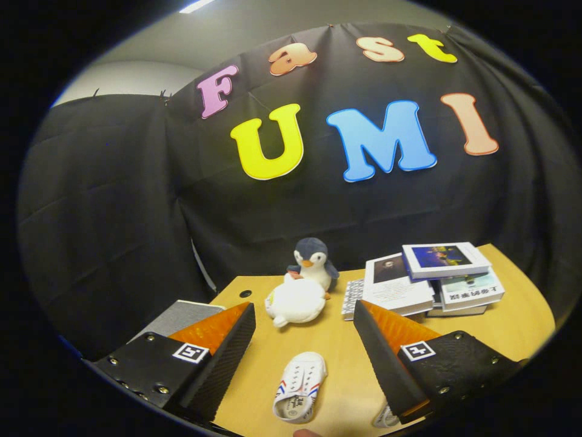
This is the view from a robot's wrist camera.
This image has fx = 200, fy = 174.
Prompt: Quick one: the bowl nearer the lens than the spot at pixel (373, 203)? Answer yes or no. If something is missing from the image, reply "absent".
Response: absent

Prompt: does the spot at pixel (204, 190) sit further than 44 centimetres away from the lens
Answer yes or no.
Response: yes

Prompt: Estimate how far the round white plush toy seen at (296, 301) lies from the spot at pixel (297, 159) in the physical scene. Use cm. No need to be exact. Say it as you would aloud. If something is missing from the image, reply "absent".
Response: fifty-six centimetres

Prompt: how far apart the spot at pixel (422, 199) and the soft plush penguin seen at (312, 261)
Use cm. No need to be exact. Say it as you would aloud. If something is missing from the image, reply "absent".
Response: forty-five centimetres

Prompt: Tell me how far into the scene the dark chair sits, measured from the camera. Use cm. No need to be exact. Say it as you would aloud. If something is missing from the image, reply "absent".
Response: absent

